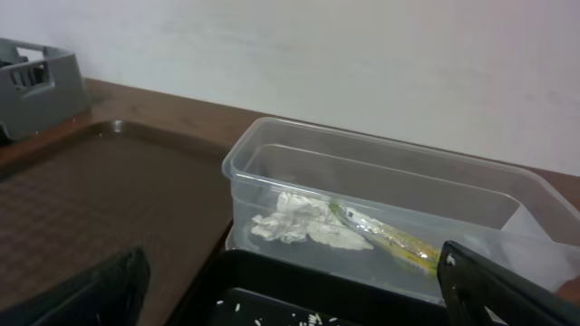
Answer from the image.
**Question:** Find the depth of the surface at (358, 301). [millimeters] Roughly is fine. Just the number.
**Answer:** 246

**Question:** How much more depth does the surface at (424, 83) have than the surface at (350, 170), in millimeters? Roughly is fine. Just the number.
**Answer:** 171

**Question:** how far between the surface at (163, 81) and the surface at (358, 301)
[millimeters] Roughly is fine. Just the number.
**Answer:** 608

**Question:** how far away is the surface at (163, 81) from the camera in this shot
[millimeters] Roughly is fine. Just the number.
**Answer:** 655

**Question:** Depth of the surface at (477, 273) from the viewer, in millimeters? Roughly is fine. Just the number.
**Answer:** 76

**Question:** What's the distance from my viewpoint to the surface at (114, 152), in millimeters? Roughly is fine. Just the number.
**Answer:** 428

